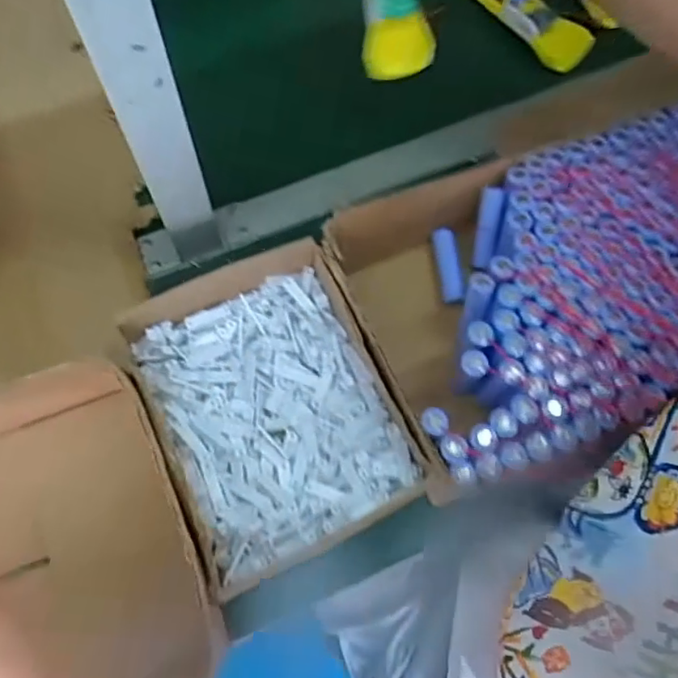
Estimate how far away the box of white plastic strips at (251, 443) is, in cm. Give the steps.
Endpoints: (196, 278), (329, 549)
True size ≈ 22.8 cm
Size in pixels = √((329 - 196)² + (549 - 278)²) = 302 px
Focal length ≈ 570 px
Distance = focal length · true size / size in pixels = 570 · 22.8 / 302 = 43.0 cm
